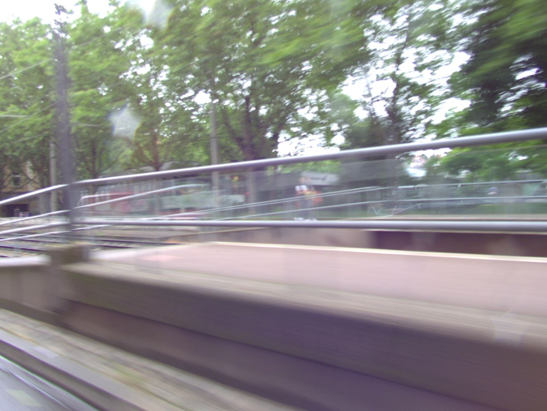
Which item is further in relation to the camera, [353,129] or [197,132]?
[197,132]

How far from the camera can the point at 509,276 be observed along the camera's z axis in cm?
323

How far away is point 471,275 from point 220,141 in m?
26.7

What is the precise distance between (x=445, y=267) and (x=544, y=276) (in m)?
0.78

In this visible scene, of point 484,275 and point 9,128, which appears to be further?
point 9,128

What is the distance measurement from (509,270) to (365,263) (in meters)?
1.31

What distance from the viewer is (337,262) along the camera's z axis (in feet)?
13.9

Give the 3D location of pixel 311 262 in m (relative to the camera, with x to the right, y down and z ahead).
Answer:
(0.43, 0.63, 4.44)

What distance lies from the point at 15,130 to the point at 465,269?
32.4 meters

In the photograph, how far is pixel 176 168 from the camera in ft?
123

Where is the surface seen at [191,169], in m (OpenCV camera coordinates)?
(-7.95, -3.34, 37.52)

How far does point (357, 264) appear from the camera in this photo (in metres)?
4.17

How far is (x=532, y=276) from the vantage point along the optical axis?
319 cm

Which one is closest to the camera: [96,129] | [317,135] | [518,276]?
[518,276]

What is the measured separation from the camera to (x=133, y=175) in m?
35.9

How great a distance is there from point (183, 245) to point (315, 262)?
12903 mm

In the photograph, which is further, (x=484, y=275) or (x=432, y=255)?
(x=432, y=255)

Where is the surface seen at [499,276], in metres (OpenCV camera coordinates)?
(1.90, 0.58, 3.29)

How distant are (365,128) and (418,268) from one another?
22.9m

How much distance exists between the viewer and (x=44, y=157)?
39.6 m

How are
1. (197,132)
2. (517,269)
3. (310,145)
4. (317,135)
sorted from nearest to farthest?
(517,269), (197,132), (317,135), (310,145)

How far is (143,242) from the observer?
3.55 m

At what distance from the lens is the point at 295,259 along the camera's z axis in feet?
15.1
